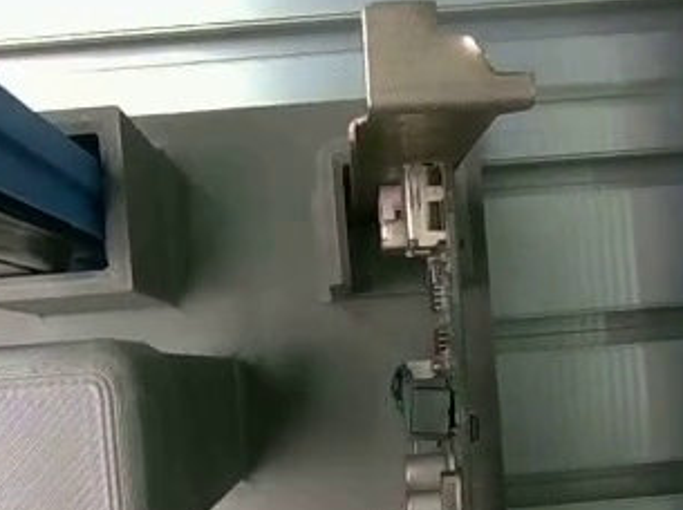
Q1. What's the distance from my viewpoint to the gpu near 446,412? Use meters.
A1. ~0.147 m

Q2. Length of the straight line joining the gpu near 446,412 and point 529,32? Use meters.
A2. ~0.122 m

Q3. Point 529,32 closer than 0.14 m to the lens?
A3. No

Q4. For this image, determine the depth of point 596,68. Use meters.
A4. ~0.229 m

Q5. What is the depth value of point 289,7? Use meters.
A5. ~0.234 m

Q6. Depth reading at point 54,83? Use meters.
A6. ~0.234 m

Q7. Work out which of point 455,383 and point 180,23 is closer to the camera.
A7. Point 455,383

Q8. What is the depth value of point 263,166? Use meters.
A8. ~0.226 m

